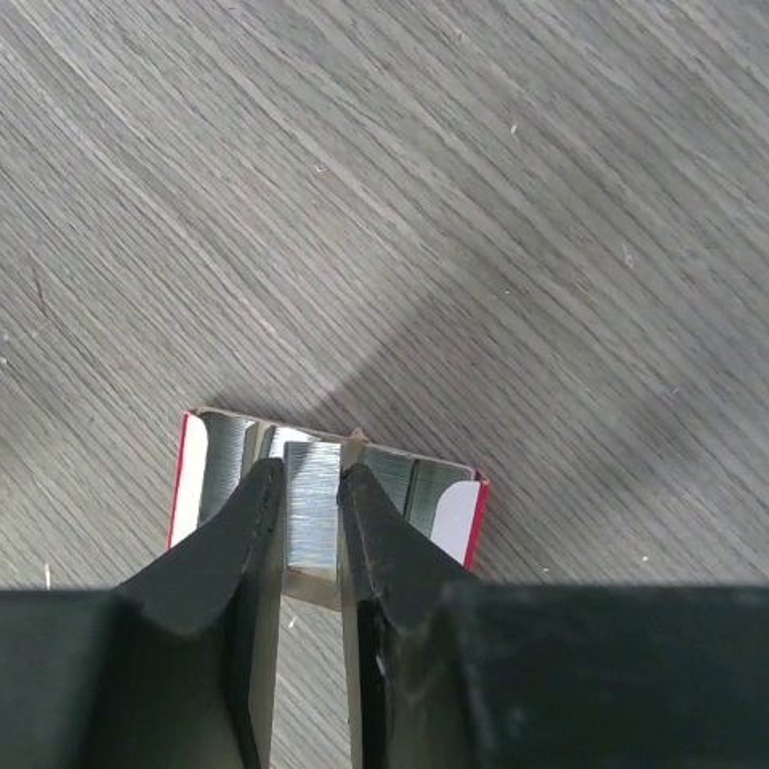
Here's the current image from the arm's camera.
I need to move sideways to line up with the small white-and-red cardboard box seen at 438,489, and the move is 1.1 in right.
